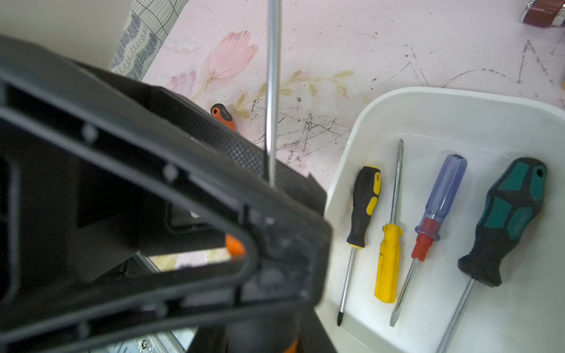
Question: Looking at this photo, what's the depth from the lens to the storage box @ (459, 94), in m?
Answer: 0.23 m

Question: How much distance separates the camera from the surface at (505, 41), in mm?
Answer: 297 mm

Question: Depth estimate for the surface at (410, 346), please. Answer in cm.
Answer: 25 cm

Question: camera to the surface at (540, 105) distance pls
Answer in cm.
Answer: 21 cm

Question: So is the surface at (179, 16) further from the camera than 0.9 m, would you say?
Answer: Nope

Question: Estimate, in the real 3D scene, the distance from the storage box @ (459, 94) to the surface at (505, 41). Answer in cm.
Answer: 13 cm

